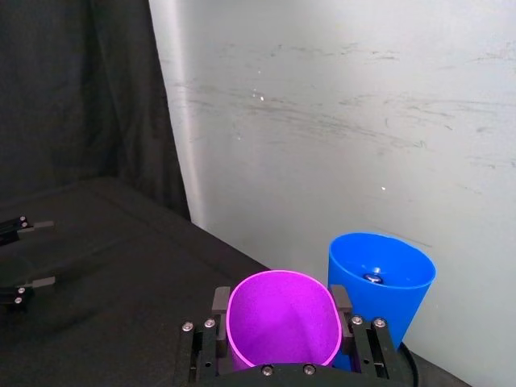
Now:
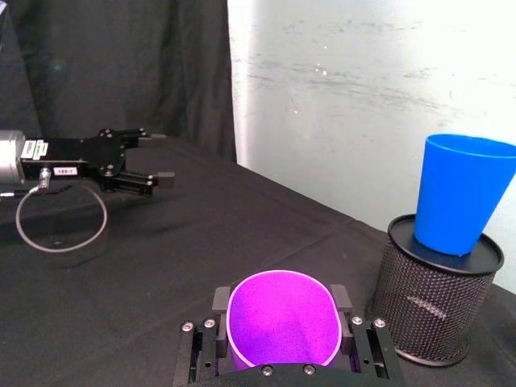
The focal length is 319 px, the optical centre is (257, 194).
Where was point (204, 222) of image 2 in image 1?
[117, 305]
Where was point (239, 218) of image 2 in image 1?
[159, 295]
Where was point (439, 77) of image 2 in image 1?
[374, 105]
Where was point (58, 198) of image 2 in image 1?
out of view
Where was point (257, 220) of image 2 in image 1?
[179, 295]
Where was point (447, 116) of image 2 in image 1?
[385, 144]
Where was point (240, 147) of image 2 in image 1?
[189, 175]
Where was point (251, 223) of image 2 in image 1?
[171, 301]
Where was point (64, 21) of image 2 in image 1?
out of view
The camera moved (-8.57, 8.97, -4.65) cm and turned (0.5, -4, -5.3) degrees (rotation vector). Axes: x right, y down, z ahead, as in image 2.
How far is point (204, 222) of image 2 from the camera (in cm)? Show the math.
Match in image 1: (117, 305)
Lens distortion: small
Corrected for the turn = (117, 305) rotated by (-0.5, 4, 5.3) degrees = (133, 293)
Shift in x = 133 - 204 = -71 px
Pixels from centre = 133 - 257 = -124 px
Depth = (focal length * move right - pixels from centre * move ahead) / shift = (319 * (-8.57) - (-124) * (-4.65)) / (-71) = (-2733.83 - 576.6) / (-71) = -3310.43 / (-71) = 46.6 cm
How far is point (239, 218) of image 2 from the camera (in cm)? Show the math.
Match in image 1: (159, 295)
Lens distortion: small
Corrected for the turn = (159, 295) rotated by (-0.5, 4, 5.3) degrees = (174, 288)
Shift in y = 288 - 218 = 70 px
Pixels from centre = 288 - 194 = 94 px
Depth = (focal length * move down - pixels from centre * move ahead) / shift = (319 * 8.97 - 94 * (-4.65)) / 70 = (2861.43 - (-437.1)) / 70 = 3298.53 / 70 = 47.1 cm
